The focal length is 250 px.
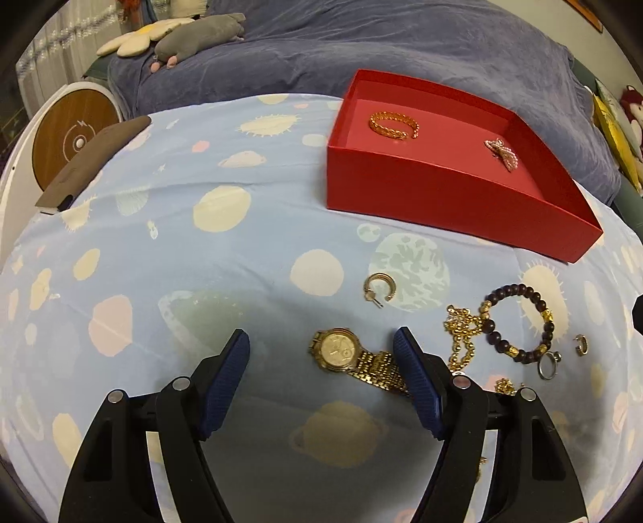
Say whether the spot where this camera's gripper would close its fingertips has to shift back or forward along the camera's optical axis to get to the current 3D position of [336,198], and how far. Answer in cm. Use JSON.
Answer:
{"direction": "forward", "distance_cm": 2.5}

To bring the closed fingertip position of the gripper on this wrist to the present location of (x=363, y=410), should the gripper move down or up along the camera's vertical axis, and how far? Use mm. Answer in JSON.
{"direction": "down", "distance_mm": 30}

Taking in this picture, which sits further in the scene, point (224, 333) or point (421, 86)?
point (421, 86)

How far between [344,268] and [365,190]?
0.050 meters

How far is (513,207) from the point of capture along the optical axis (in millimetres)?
123

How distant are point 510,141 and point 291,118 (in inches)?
12.12

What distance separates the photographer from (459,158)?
0.214m

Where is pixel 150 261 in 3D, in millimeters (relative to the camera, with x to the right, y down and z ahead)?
(-118, -6, 142)

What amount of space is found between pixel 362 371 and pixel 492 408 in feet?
0.208

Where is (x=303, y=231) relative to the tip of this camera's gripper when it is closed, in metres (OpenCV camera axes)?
(-0.012, -0.059, 0.023)

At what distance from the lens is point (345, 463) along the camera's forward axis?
3.47 inches

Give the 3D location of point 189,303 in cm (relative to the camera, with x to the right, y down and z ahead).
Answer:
(-7.6, 1.9, 12.7)

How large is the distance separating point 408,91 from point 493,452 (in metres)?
0.383

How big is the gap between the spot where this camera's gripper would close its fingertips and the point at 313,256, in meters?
0.046

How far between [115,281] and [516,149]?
1.521ft

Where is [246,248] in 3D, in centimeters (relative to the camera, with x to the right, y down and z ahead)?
(-4.7, -1.3, 14.8)

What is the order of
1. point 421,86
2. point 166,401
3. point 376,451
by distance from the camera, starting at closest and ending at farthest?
point 166,401 < point 376,451 < point 421,86

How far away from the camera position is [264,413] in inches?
3.93

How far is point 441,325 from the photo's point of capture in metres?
0.124

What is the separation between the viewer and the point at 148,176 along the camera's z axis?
19.2 centimetres

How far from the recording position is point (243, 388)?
0.106m

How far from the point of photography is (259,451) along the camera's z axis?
0.090 meters

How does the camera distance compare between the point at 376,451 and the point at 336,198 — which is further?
the point at 336,198

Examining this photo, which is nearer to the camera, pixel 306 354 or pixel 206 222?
pixel 306 354

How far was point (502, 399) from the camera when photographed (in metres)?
0.065

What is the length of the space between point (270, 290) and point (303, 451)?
0.280 feet

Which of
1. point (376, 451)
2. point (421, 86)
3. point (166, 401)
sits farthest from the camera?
point (421, 86)
